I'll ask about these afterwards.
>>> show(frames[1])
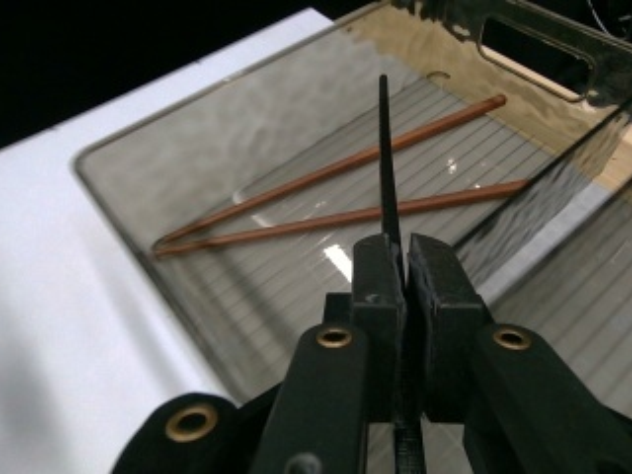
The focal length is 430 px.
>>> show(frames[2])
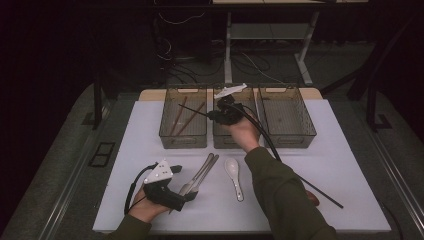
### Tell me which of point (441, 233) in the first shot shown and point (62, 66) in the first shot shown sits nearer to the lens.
It looks like point (441, 233) in the first shot shown is nearer.

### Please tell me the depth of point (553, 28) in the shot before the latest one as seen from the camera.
Maybe 239 millimeters.

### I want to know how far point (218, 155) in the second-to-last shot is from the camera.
Maybe 259 millimeters.

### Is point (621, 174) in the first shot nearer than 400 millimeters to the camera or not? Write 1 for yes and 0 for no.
1

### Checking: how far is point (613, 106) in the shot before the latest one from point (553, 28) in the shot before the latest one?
Best guess: 57 millimeters.

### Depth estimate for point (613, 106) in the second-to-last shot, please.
Looks like 230 millimeters.

